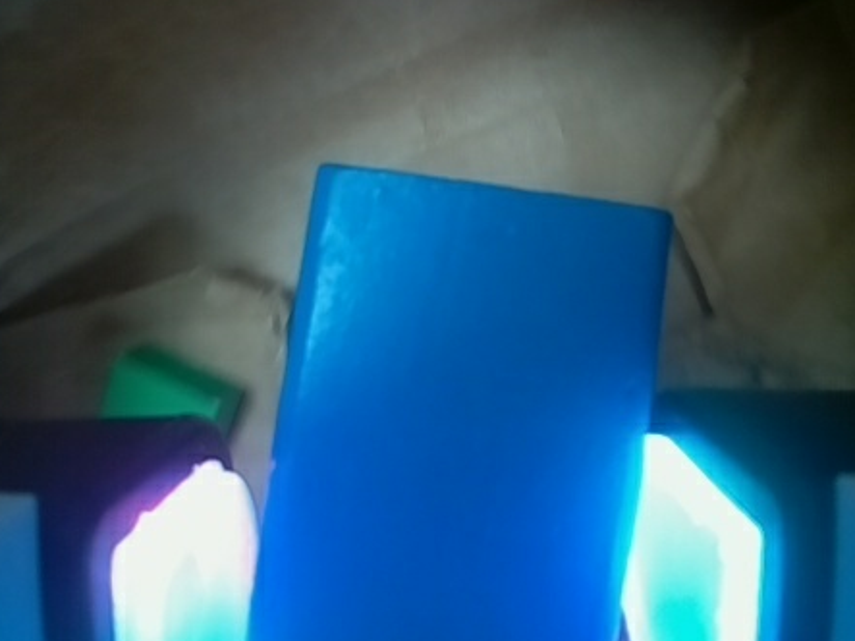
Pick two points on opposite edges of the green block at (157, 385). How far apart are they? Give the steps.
Actual size ~ 3.3 cm
Edge pixels: (111, 380), (241, 395)
Size in the image = sqrt((241 - 111)**2 + (395 - 380)**2) = 131 px
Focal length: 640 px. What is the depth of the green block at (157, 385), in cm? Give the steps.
Distance = focal length * actual size / size in the image = 640 * 3.3 / 131 = 16.1 cm
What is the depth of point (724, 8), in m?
0.139
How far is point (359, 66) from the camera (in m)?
0.146
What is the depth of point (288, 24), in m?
0.134
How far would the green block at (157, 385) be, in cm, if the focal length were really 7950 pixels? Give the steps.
Distance = focal length * actual size / size in the image = 7950 * 3.3 / 131 = 200.3 cm
